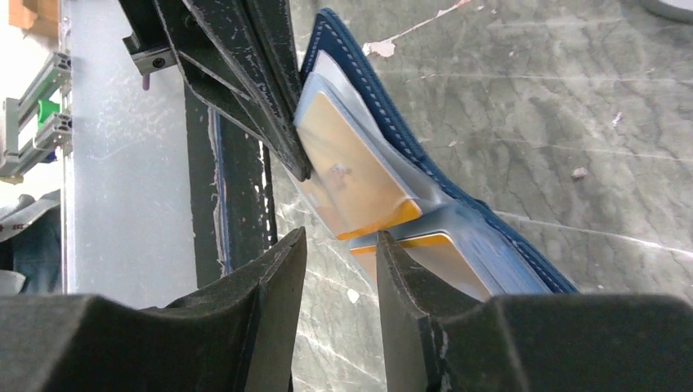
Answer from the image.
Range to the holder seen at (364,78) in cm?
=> About 11.2 cm
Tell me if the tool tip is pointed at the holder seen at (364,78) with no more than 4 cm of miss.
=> No
